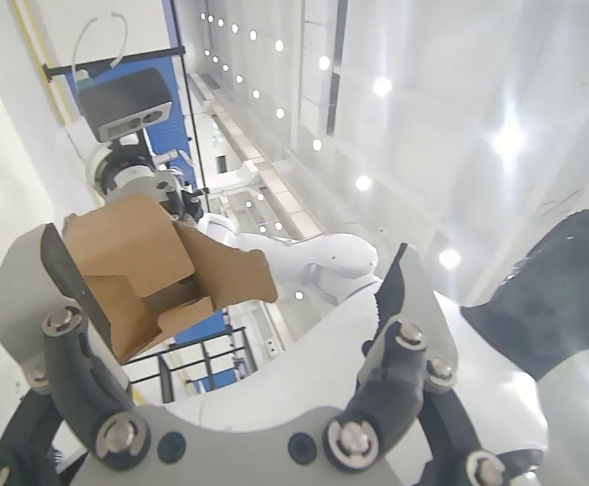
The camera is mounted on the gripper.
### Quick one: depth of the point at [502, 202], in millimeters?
approximately 4168 millimeters

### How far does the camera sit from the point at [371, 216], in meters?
approximately 5.802 meters

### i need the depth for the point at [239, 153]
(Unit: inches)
approximately 288.7 inches

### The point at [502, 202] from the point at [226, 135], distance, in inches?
approximately 224.1 inches

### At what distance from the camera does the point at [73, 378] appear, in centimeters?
approximately 6.1 centimeters

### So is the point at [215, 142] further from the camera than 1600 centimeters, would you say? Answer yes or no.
no

